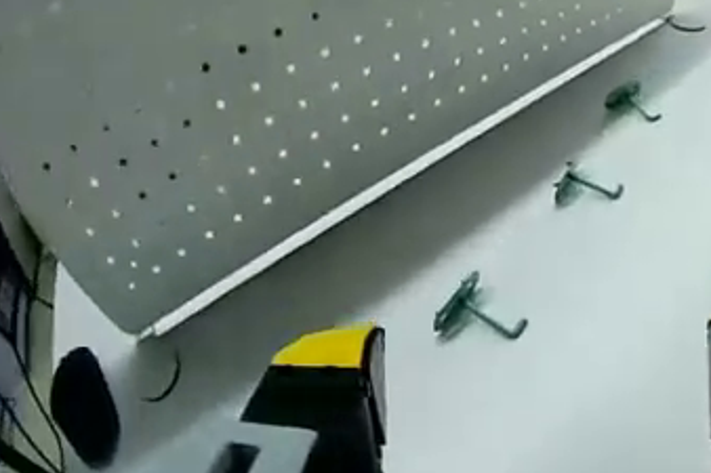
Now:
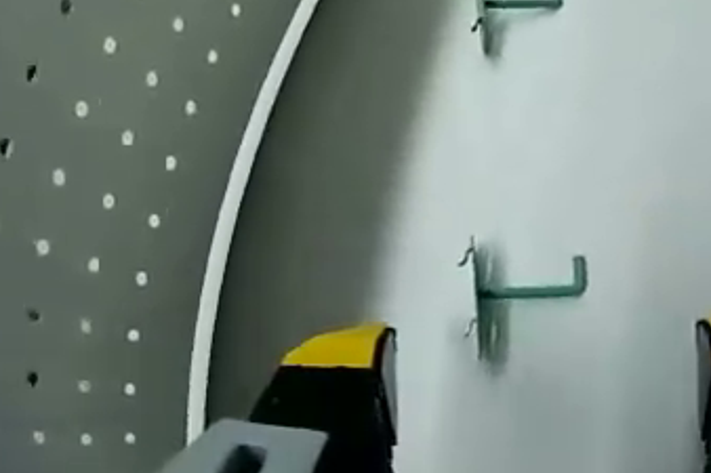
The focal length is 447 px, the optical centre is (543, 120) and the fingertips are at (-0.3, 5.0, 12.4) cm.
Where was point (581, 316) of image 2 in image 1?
[514, 351]
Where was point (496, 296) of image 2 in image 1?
[469, 309]
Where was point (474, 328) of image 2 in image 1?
[446, 318]
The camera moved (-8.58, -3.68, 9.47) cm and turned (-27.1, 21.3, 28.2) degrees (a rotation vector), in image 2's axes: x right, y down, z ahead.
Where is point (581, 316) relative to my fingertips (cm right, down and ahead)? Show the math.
Match in image 1: (514, 351)
Lens distortion: significant, but it mostly cancels in the depth
With the camera's turn undone = (514, 351) rotated by (27.1, -21.3, -28.2) degrees = (413, 160)
Disparity in x = 413 − 581 = -168 px
Pixels from centre = 413 − 543 = -130 px
Depth = (focal length × move right − pixels from centre × move ahead) / disparity = (447 × (-8.58) − (-130) × 9.47) / (-168) = (-3835.26 − (-1231.1)) / (-168) = -2604.16 / (-168) = 15.5 cm
Right of the camera ≈ 1.4 cm
Down from the camera ≈ 7.3 cm
Offset = (right, down, depth) − fingertips = (1.4, 7.3, 15.5) − (-0.3, 5.0, 12.4) = (1.7, 2.3, 3.1) cm
Between the fingers? no
